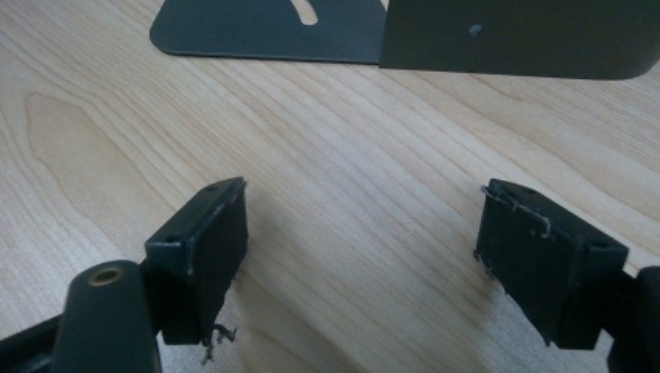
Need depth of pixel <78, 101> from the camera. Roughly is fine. 5in.
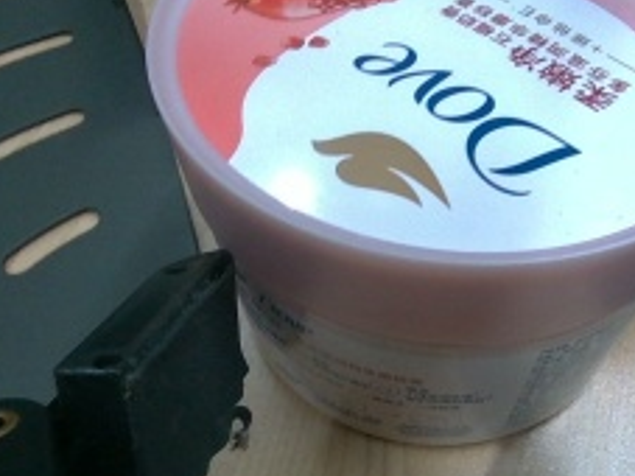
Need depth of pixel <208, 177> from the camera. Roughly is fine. 3in.
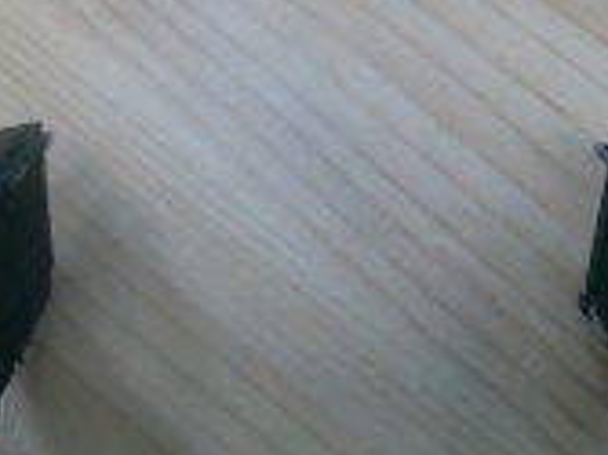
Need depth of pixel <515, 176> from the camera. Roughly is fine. 4in.
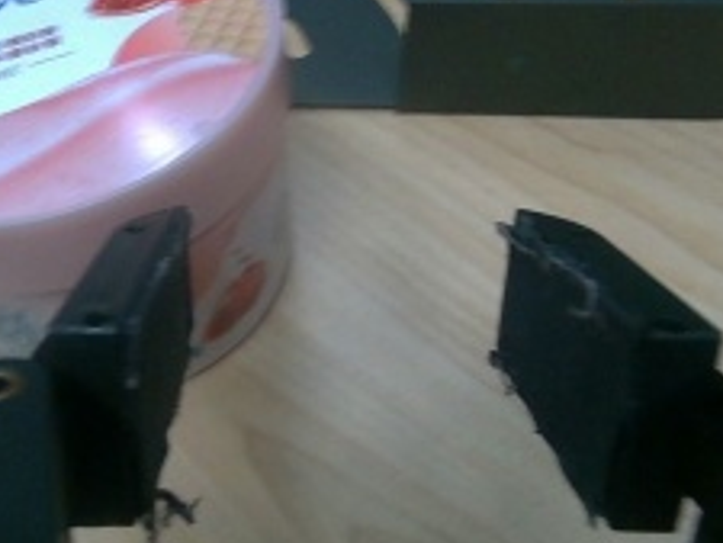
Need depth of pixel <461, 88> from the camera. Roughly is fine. 8in.
